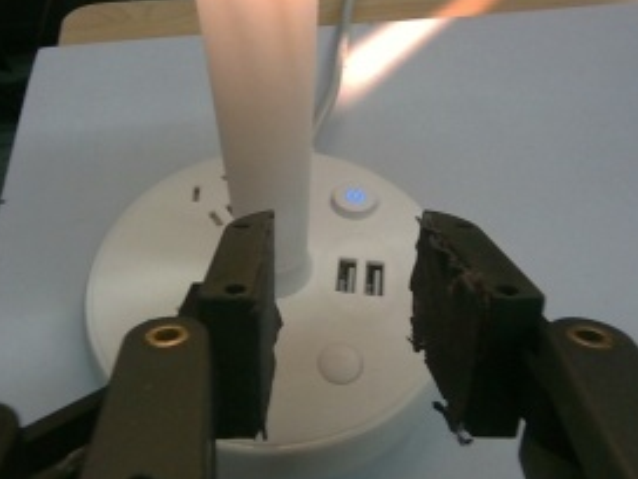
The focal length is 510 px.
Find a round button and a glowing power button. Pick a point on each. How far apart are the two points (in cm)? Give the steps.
Round button: at (338, 360), depth ≈ 14.0 cm
Glowing power button: at (353, 198), depth ≈ 17.7 cm
Gap in the image plane ≈ 4.8 cm
Depth gap = 17.7 - 14.0 = 3.7 cm
Straight-line distance = sqrt(gap in the image plane^2 + depth gap^2) = sqrt(4.8^2 + 3.7^2) = 6.1 cm
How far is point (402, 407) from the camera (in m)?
0.14
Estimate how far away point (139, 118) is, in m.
0.26
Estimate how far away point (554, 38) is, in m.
0.31
